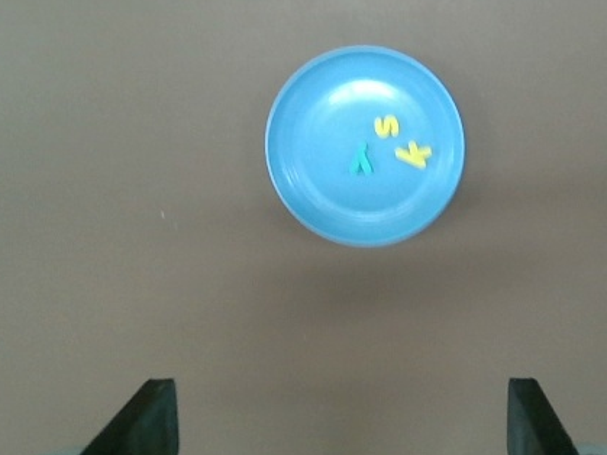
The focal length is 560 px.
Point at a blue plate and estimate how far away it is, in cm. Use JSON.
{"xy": [364, 128], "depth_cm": 57.0}
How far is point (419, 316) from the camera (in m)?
0.610
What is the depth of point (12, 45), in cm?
56.8
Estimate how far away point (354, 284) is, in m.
0.605
